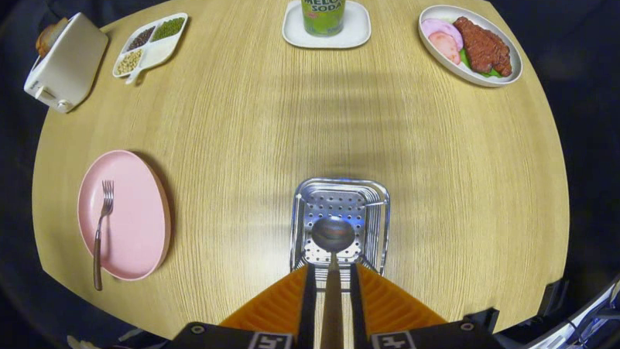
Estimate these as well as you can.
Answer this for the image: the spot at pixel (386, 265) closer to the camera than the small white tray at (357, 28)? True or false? True.
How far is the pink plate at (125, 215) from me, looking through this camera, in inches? Roughly 11.6 in.
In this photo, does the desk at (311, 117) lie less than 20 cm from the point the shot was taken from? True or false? False.
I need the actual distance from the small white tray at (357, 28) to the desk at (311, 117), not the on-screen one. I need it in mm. Roughly 191 mm.
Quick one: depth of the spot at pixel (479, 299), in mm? Roughly 237 mm.
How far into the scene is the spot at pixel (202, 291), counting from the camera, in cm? Roughly 27.1 cm.
